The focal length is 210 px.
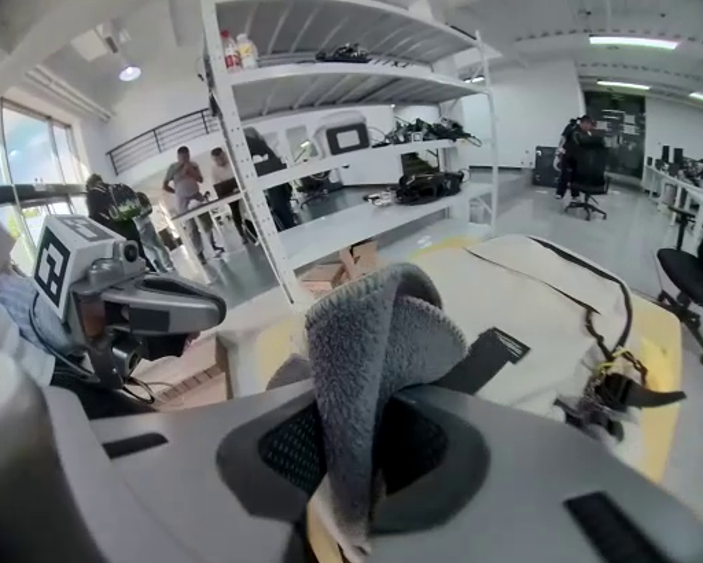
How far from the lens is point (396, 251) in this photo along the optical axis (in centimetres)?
181.4

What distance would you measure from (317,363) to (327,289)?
52.92 inches

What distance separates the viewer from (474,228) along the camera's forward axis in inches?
74.78

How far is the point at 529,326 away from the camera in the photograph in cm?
17.2

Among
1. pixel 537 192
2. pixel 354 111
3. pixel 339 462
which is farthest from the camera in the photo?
pixel 537 192

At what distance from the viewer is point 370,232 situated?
42.26 inches

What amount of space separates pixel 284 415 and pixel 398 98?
6.585 ft

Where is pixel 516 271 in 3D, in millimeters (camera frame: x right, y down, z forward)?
(232, -13, 243)

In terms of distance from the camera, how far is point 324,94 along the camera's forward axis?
0.99 meters

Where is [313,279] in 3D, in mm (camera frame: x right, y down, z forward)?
(-264, -14, 1436)

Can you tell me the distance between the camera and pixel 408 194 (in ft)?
4.47

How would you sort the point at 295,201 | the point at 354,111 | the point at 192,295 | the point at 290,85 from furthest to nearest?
1. the point at 295,201
2. the point at 354,111
3. the point at 290,85
4. the point at 192,295

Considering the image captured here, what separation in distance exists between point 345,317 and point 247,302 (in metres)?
1.61

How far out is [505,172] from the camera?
383.1 cm

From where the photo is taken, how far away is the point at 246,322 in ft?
4.93

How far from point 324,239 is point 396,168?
12.261ft

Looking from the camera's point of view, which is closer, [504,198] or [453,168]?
[453,168]

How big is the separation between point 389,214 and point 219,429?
1.27 meters

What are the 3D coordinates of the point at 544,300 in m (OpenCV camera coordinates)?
(0.237, 0.025, 0.198)

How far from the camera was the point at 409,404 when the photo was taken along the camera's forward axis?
0.236 ft

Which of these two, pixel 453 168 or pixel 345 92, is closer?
pixel 345 92

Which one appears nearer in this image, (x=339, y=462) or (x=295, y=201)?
(x=339, y=462)

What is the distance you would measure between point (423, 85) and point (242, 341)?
2281mm
